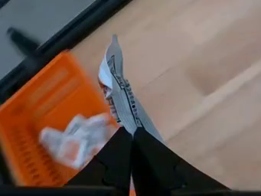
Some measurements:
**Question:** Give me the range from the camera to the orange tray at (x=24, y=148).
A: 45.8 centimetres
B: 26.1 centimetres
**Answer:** B

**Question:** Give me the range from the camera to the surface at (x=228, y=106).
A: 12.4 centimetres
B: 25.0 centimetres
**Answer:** B

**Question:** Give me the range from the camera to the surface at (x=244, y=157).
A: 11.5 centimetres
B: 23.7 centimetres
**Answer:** B

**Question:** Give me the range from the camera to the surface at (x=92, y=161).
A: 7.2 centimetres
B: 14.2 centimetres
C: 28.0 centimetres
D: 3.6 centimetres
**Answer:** A

